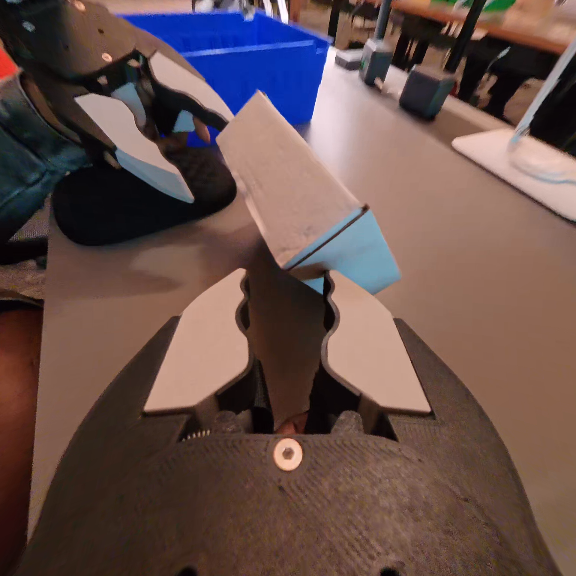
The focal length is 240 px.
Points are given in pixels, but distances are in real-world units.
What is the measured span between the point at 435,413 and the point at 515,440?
0.172 meters

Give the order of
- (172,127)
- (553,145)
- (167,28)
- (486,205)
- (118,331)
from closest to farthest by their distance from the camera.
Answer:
(118,331) → (172,127) → (486,205) → (167,28) → (553,145)

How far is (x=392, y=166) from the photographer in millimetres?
359

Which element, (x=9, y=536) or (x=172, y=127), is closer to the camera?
(x=9, y=536)

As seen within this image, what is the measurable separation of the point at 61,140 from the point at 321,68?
35.2 cm

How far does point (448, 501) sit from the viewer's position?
44 millimetres

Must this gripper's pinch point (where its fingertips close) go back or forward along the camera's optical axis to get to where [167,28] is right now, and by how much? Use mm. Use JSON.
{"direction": "forward", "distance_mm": 236}

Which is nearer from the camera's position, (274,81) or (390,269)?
(390,269)

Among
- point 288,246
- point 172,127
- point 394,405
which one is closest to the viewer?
point 394,405

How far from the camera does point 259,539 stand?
0.130 feet

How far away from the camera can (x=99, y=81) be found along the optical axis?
0.173 metres

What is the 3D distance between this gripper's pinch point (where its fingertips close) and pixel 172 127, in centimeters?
20.3

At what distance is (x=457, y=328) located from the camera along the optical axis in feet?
0.695

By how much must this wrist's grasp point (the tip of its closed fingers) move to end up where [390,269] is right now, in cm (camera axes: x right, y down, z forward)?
(6.7, -0.4, 1.3)

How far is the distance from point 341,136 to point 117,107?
13.16 inches

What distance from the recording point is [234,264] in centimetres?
23.5

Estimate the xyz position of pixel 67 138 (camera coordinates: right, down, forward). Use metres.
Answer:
(-0.213, -0.144, 0.233)

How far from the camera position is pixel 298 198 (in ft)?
0.446

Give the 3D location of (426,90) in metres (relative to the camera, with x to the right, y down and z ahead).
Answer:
(0.255, -0.362, 0.443)

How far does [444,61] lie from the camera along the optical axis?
6.818ft

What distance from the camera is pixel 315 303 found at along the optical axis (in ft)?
0.710

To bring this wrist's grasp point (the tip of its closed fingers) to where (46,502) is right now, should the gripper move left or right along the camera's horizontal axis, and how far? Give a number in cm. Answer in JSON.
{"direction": "left", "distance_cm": 4.6}

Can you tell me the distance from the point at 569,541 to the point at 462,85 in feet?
8.246

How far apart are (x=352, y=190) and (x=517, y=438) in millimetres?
287

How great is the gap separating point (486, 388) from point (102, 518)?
23.4 cm

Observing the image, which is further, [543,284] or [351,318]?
[543,284]

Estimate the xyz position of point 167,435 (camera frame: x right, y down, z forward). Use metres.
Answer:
(-0.028, 0.034, 0.056)
